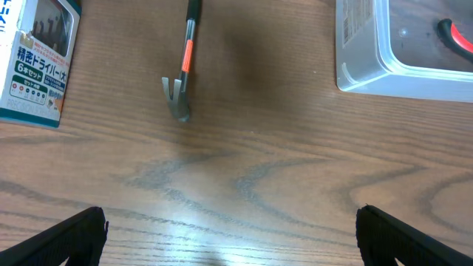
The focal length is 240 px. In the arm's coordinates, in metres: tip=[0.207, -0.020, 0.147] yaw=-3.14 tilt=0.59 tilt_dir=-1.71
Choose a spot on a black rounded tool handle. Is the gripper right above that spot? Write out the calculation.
Black rounded tool handle: pixel (455, 41)
Going straight down, the gripper lands at: (222, 184)
Gap right in the image ≈ 0.274 m
Gap up in the image ≈ 0.170 m
Image right, in the arm's axes = (cos(yaw), sin(yaw)) = (cos(-3.14), sin(-3.14)) = (-1.000, -0.002)
Image up, in the arm's axes = (-sin(yaw), cos(yaw)) = (0.002, -1.000)
Move = gap right × image right + gap up × image up = 0.274 × (-1.000, -0.002) + 0.170 × (0.002, -1.000) = (-0.274, -0.171) m
Goal = tip + move = (0.207, -0.020) + (-0.274, -0.171) = (-0.067, -0.191) m
Distance to move = √((-0.274)² + (-0.171)²) = 0.323 m
Lined up (within 0.02 m)? 0.323 ≥ 0.02, so no
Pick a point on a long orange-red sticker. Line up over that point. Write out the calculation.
Long orange-red sticker: pixel (188, 55)
Going straight down, the gripper lands at: (222, 184)
Gap right in the image ≈ -0.038 m
Gap up in the image ≈ 0.127 m
Image right, in the arm's axes = (cos(yaw), sin(yaw)) = (cos(-3.14), sin(-3.14)) = (-1.000, -0.002)
Image up, in the arm's axes = (-sin(yaw), cos(yaw)) = (0.002, -1.000)
Move = gap right × image right + gap up × image up = -0.038 × (-1.000, -0.002) + 0.127 × (0.002, -1.000) = (0.038, -0.127) m
Goal = tip + move = (0.207, -0.020) + (0.038, -0.127) = (0.245, -0.147) m
Distance to move = √(0.038² + (-0.127)²) = 0.133 m
Lined up already (within 0.02 m)? 0.133 ≥ 0.02, so no
